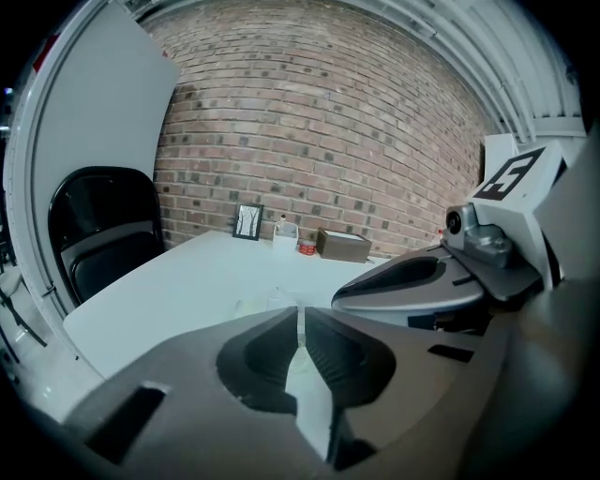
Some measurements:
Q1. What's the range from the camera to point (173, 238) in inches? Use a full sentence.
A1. The camera sees point (173, 238) at a depth of 22.7 inches.

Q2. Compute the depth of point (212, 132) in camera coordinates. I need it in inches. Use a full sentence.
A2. The camera's distance to point (212, 132) comes out to 18.4 inches.

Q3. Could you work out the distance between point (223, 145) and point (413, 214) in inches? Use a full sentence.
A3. Measured point to point, point (223, 145) and point (413, 214) are 39.5 inches apart.

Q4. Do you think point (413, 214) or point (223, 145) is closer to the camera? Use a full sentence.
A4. Between point (223, 145) and point (413, 214), the nearer to the camera turns out to be point (223, 145).

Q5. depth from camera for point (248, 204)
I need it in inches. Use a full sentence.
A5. The depth at point (248, 204) is 22.2 inches.

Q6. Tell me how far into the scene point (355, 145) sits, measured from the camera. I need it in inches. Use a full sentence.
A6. Point (355, 145) sits 21.2 inches from the camera.

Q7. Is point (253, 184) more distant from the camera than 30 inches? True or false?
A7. False.

